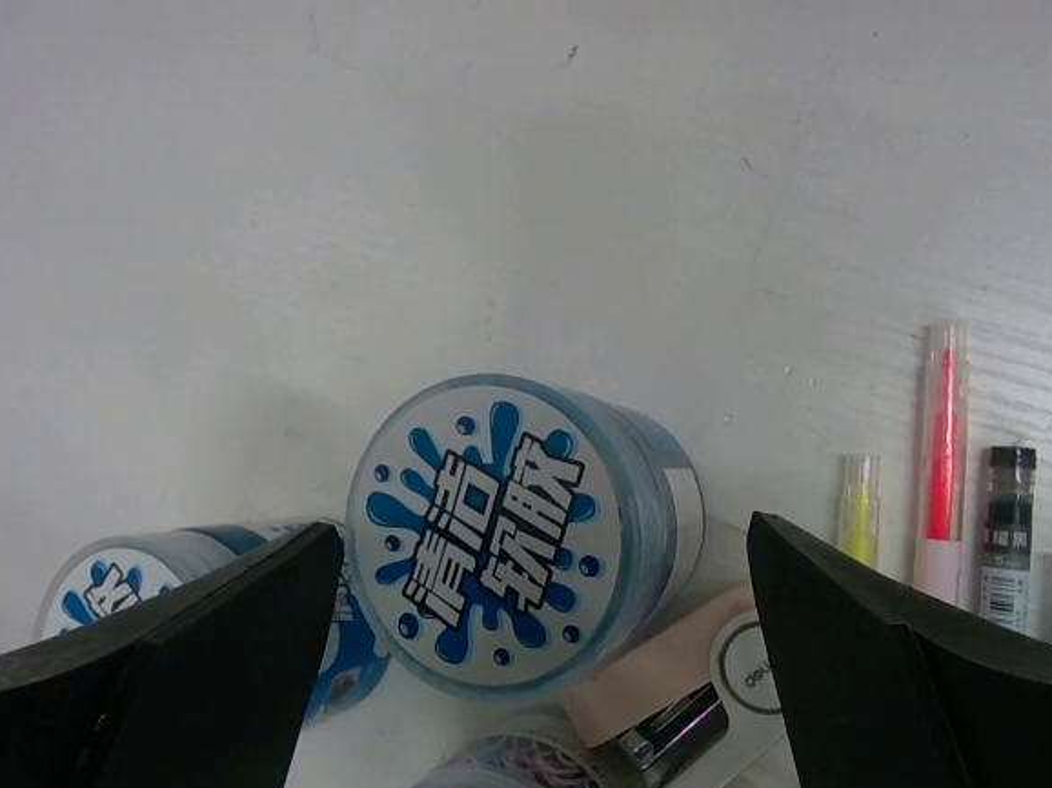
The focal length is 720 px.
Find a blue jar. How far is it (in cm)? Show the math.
Location: (525, 519)
Opposite edges: (478, 697), (560, 390)
Span in the image = sqrt((560 - 478)^2 + (697 - 390)^2) = 318 px
Physical span ≈ 6.2 cm
Distance = focal length * physical span / span in the image = 720 * 6.2 / 318 = 14.0 cm
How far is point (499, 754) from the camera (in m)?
0.177
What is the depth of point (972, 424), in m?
0.173
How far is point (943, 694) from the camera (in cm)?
7.3
